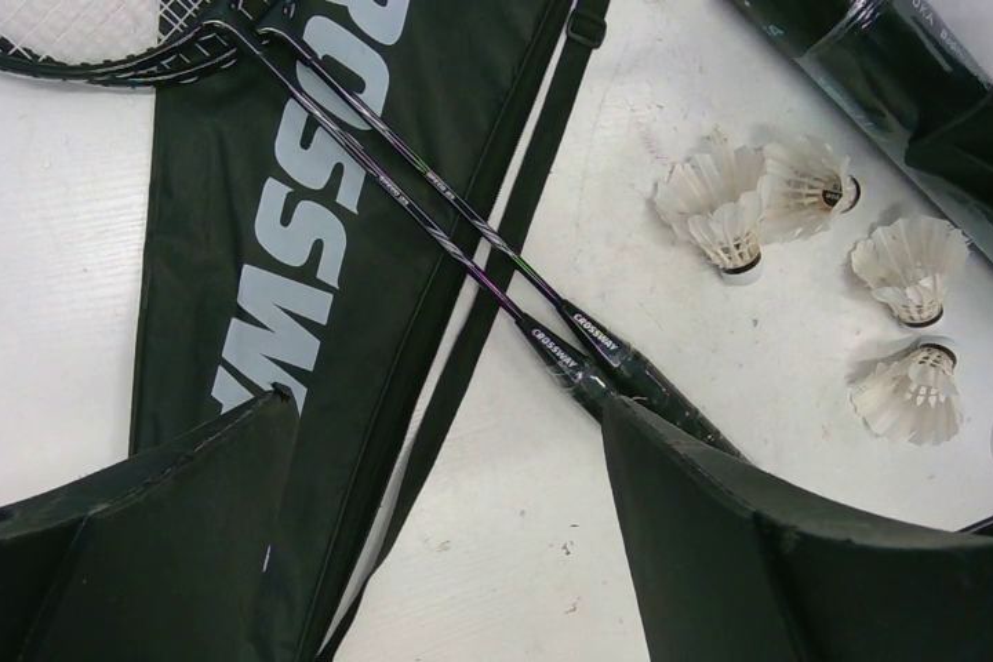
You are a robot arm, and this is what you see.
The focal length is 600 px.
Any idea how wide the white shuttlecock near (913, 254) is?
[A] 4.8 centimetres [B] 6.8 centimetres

[B]

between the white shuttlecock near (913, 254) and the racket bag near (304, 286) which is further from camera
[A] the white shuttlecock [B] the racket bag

[A]

